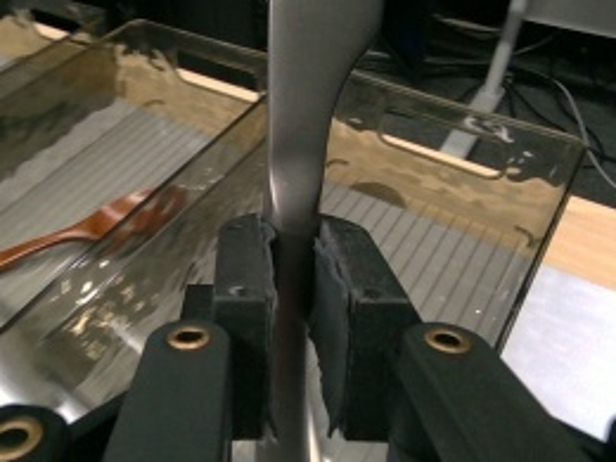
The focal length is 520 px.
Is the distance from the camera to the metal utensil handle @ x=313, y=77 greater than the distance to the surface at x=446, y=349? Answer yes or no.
yes
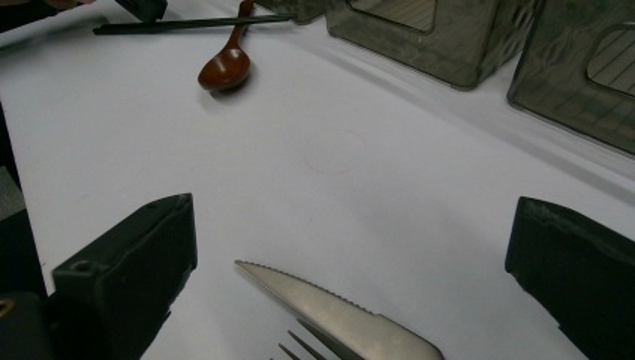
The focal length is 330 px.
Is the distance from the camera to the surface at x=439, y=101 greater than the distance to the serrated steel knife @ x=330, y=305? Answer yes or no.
yes
